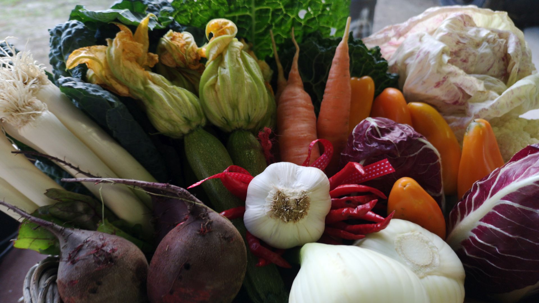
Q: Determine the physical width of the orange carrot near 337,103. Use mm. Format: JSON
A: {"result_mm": 24}
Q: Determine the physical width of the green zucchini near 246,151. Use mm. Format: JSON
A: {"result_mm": 27}
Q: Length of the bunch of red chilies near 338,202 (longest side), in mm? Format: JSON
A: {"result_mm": 141}
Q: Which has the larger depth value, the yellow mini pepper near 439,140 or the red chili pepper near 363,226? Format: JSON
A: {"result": "yellow mini pepper"}
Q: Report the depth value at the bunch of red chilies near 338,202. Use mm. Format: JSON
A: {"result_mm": 272}
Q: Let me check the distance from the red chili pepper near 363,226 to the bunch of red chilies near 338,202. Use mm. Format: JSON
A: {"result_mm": 26}
